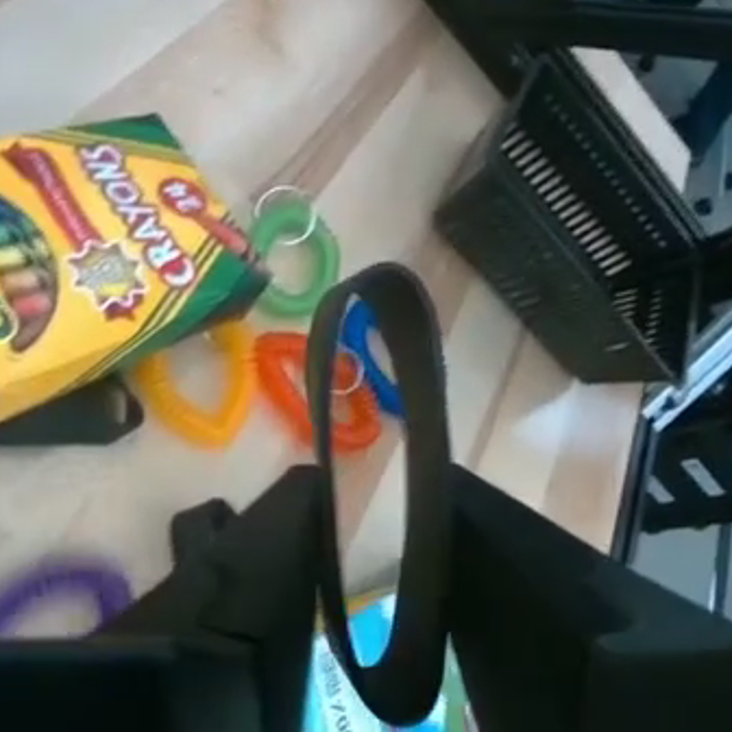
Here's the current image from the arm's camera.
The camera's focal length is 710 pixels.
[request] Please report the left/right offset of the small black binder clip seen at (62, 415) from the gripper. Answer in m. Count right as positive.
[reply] -0.084
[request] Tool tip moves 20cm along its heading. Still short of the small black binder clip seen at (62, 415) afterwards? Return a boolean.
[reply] False
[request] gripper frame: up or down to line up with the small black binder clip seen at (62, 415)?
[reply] down
